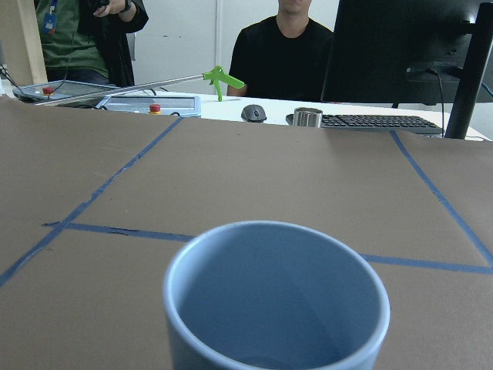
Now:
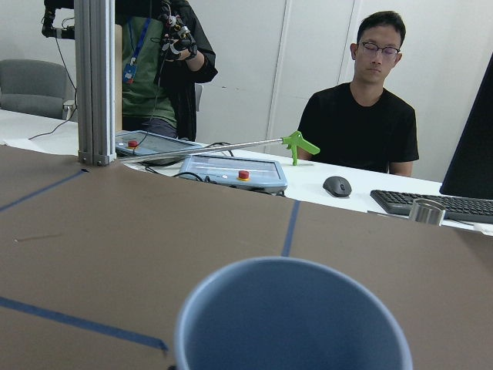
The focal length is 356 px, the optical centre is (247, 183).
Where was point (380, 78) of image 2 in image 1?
[302, 7]
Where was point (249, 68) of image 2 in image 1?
[189, 13]
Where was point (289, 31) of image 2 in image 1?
out of view
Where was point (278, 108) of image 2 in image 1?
[223, 54]
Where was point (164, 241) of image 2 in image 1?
[23, 151]
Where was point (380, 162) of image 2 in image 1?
[312, 94]
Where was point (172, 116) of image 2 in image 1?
[103, 65]
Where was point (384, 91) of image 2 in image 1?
[309, 21]
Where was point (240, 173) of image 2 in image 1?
[151, 106]
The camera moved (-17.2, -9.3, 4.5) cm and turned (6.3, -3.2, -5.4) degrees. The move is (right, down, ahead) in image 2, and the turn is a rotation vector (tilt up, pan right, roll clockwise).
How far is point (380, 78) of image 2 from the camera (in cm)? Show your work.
Same point in image 1: (302, 7)
Lens distortion: small
Without the rotation = (302, 7) rotated by (-6.3, 3.2, 5.4) degrees = (334, 58)
Parallax in x = 334 - 380 = -46 px
Pixels from centre = 334 - 247 = 87 px
Depth = (focal length · move right - pixels from centre · move ahead) / parallax = (356 · (-17.2) - 87 · 4.5) / (-46) = (-6123.2 - 391.5) / (-46) = -6514.7 / (-46) = 141.6 cm
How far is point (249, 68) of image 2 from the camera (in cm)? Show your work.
Same point in image 1: (189, 13)
Lens distortion: small
Without the rotation = (189, 13) rotated by (-6.3, 3.2, 5.4) degrees = (225, 56)
Parallax in x = 225 - 249 = -24 px
Pixels from centre = 225 - 247 = -22 px
Depth = (focal length · move right - pixels from centre · move ahead) / parallax = (356 · (-17.2) - (-22) · 4.5) / (-24) = (-6123.2 - (-99)) / (-24) = -6024.2 / (-24) = 251.0 cm
